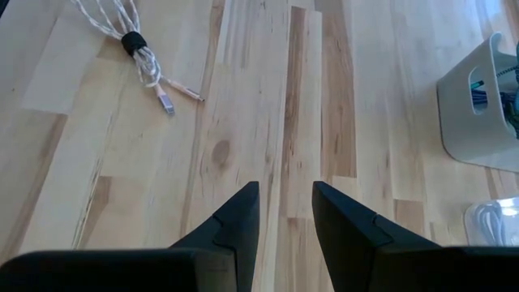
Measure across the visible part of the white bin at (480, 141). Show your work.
True size ≈ 13.8 cm
Edge pixels: (476, 48), (479, 164)
Size in pixels = sqrt((479 - 476)^2 + (164 - 48)^2) = 116 px
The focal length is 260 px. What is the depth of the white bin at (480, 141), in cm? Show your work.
Distance from the camera = focal length * true size / size in pixels = 260 * 13.8 / 116 = 30.9 cm
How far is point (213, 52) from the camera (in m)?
0.313
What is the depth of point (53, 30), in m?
0.284
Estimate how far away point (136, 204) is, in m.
0.246
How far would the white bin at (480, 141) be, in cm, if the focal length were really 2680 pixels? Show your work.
Distance from the camera = focal length * true size / size in pixels = 2680 * 13.8 / 116 = 318.8 cm
